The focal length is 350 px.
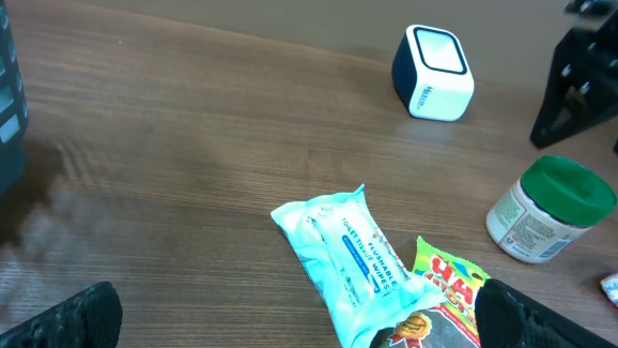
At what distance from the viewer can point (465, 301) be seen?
257 millimetres

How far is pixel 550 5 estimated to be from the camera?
0.570 meters

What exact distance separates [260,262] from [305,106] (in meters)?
0.243

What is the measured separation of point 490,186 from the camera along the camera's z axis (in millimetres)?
411

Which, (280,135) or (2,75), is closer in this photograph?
(2,75)

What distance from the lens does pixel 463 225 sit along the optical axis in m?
0.351

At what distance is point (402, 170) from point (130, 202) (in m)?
0.278

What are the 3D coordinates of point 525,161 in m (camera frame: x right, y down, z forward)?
(0.294, -0.017, 0.475)

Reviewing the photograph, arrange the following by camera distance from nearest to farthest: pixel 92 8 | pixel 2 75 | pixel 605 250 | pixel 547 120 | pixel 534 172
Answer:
pixel 2 75 → pixel 547 120 → pixel 534 172 → pixel 605 250 → pixel 92 8

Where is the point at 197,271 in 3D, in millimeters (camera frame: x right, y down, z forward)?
(-81, 71, 249)

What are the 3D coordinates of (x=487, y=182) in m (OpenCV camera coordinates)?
(0.211, 0.010, 0.416)

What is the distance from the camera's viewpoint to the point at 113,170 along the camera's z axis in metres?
0.299

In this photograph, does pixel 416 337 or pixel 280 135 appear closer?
pixel 416 337

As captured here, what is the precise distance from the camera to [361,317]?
0.217 meters

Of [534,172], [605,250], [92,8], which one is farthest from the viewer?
[92,8]

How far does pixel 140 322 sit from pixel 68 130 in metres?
0.213

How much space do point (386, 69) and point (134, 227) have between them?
1.571 ft

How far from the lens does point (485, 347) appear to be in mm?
88

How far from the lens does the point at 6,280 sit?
213 millimetres

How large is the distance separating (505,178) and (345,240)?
0.946 feet

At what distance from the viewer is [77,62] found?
40.8 centimetres

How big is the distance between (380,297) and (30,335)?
191mm

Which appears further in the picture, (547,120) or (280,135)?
(280,135)
